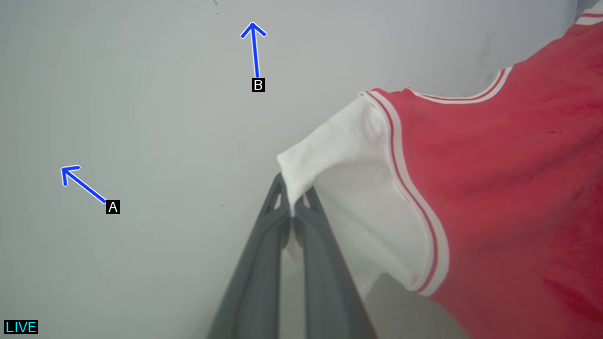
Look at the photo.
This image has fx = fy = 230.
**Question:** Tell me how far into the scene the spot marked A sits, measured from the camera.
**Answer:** 30 cm

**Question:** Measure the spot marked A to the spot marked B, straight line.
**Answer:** 33 cm

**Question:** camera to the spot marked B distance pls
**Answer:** 34 cm

